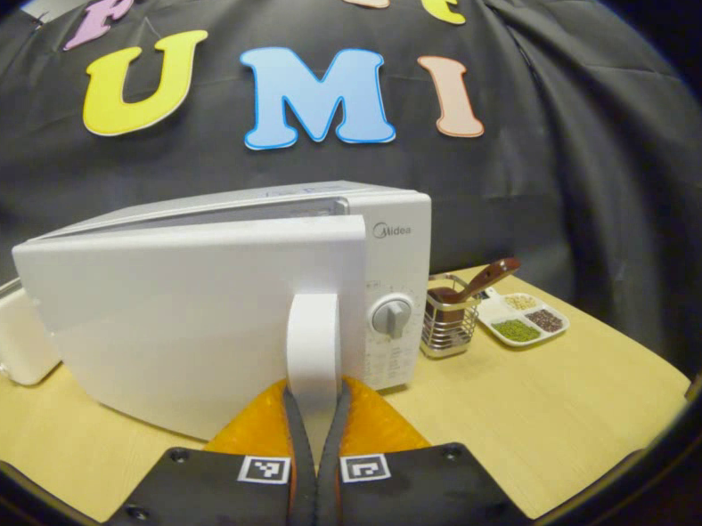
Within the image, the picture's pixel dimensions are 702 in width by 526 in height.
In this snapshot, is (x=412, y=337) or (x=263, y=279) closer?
(x=263, y=279)

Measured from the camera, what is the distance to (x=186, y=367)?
5.95 inches

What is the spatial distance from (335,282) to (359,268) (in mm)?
14

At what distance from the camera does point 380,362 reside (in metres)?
0.298

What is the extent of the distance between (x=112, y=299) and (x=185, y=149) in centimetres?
52.0

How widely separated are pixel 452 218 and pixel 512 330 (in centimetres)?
39.5

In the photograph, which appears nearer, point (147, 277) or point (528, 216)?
point (147, 277)

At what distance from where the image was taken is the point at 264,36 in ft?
1.546

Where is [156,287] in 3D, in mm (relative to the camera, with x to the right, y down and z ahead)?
(-106, 17, 130)

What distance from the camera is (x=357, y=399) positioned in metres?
0.120

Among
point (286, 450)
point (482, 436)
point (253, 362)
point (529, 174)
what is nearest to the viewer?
point (286, 450)

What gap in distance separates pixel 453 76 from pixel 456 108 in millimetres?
135

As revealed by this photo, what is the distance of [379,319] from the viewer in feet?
0.882

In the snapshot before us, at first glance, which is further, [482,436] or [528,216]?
[528,216]

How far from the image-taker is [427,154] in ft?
2.179

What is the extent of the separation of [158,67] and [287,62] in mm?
328

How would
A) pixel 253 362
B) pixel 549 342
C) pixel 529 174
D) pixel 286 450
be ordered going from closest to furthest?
1. pixel 286 450
2. pixel 253 362
3. pixel 549 342
4. pixel 529 174

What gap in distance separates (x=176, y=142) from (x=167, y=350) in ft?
1.838

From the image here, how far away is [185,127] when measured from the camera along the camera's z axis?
18.90 inches

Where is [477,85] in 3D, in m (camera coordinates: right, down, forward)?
(0.423, -0.615, 0.666)

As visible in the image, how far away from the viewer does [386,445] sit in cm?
8.2

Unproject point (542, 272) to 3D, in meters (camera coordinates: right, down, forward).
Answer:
(0.686, 0.049, 0.851)

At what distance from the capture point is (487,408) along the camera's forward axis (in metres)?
0.284
